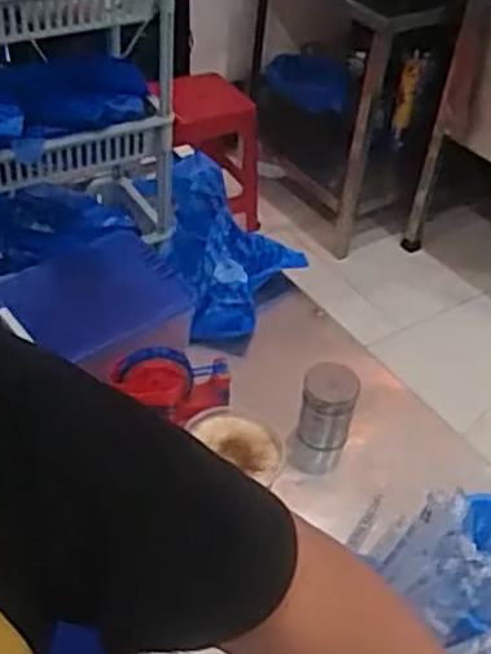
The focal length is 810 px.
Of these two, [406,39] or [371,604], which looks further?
[406,39]

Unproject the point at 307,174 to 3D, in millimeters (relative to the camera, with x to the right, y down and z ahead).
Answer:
(207, -508, 2702)

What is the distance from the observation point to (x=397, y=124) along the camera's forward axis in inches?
102.29

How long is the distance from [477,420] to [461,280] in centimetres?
49.3

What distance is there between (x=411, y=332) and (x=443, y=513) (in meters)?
1.718

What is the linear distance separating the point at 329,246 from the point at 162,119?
1617 millimetres

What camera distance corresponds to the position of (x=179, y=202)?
1.302m

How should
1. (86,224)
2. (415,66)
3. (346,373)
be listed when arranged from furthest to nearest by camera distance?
(415,66), (86,224), (346,373)

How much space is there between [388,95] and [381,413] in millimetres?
1732

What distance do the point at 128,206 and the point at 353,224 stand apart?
1392mm

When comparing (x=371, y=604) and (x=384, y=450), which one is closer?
(x=371, y=604)

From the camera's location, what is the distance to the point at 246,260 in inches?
49.16

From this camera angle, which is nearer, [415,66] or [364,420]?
[364,420]

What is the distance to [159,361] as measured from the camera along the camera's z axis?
3.316 feet

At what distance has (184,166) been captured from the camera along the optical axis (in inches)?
51.88

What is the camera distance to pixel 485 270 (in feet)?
8.372

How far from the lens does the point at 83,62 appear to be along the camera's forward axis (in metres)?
1.088

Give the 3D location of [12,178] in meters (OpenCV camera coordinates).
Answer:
(-0.307, -0.196, 1.063)

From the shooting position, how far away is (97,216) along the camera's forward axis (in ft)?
4.197

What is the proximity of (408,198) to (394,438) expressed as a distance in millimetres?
1668

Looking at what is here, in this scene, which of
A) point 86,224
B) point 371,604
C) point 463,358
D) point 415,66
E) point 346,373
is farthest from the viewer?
point 415,66

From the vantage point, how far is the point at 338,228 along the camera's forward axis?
8.645 feet

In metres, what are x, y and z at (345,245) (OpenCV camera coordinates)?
(0.321, -0.263, 2.621)
